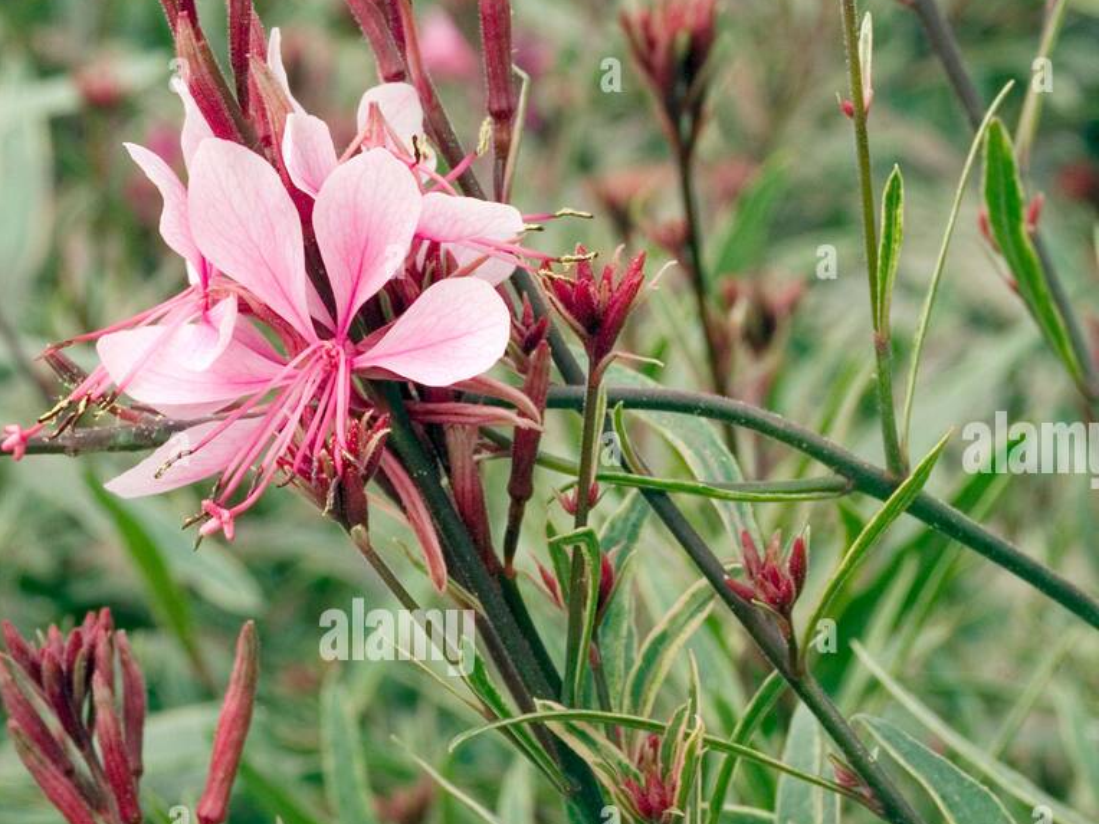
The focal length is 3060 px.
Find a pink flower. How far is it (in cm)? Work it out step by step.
Position in the image: (309, 330)
Edges: (150, 493), (406, 170)
Apparent size = √((406 − 150)² + (493 − 170)²) = 412 px
Actual size ≈ 3.6 cm
Depth = focal length × actual size ÷ apparent size = 3060 × 3.6 ÷ 412 = 26.7 cm
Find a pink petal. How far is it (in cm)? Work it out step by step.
Position in the image: (249, 227)
Edges: (206, 141), (309, 340)
Apparent size = √((309 − 206)² + (340 − 141)²) = 224 px
Actual size ≈ 1.9 cm
Depth = focal length × actual size ÷ apparent size = 3060 × 1.9 ÷ 224 = 26.0 cm
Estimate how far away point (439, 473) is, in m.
0.28
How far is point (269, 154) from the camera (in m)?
0.27
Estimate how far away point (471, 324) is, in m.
0.26
